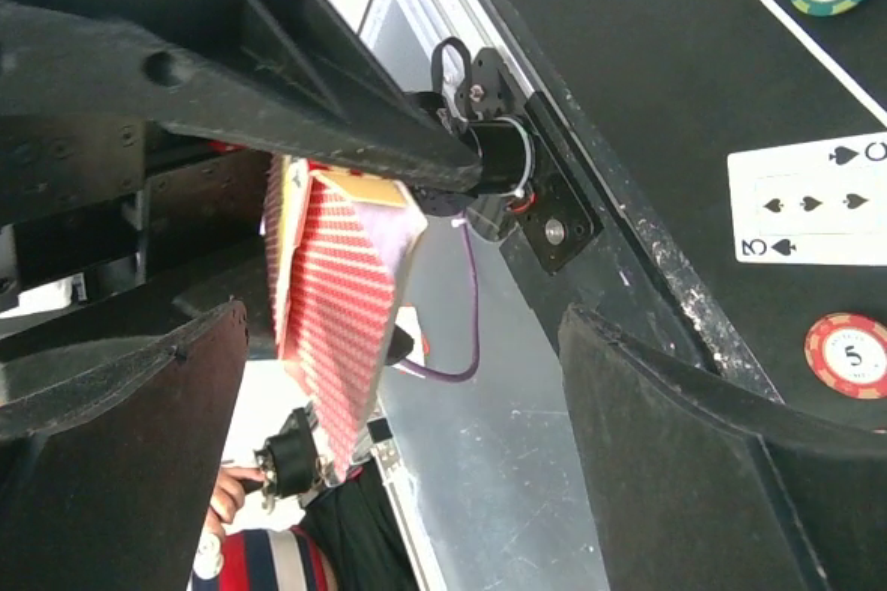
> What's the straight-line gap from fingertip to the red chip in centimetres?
26.1
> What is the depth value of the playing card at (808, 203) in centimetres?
30.7
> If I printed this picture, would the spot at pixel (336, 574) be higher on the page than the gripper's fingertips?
no
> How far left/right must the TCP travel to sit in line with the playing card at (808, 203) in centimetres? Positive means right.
+21.2
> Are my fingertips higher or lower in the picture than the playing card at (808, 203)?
lower
